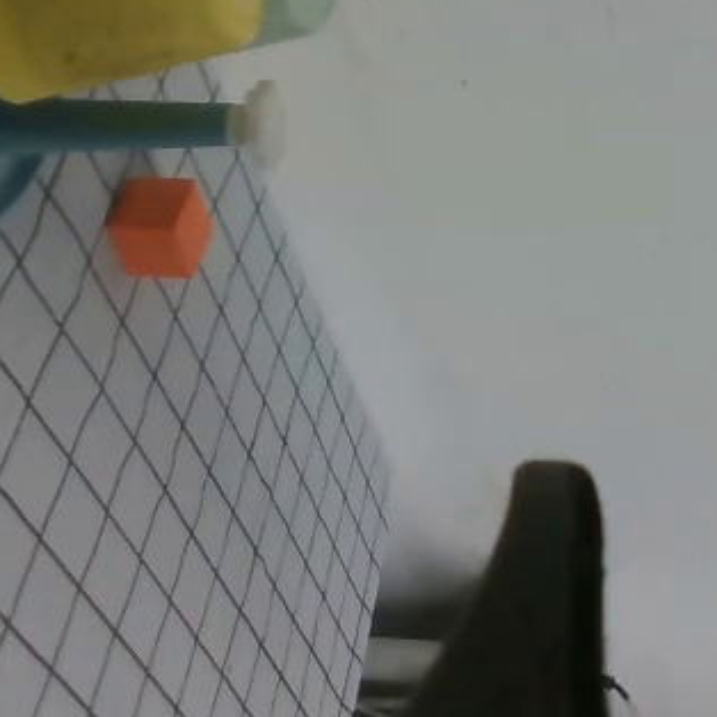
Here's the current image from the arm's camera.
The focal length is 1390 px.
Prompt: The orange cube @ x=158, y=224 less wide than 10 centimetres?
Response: Yes

